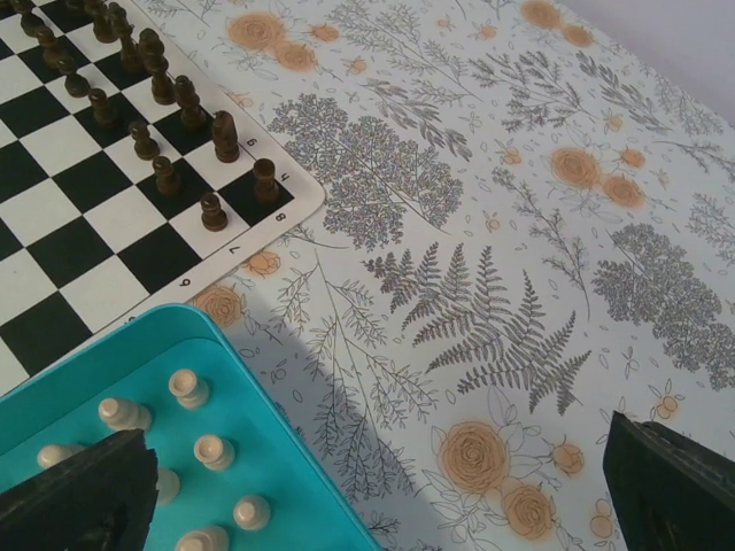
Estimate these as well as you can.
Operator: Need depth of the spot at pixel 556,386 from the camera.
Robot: Approximately 30 centimetres.
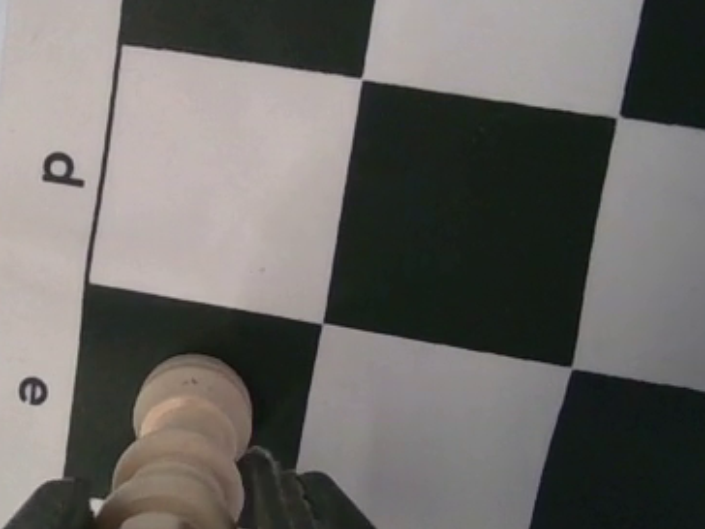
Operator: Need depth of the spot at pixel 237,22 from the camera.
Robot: Approximately 12 centimetres.
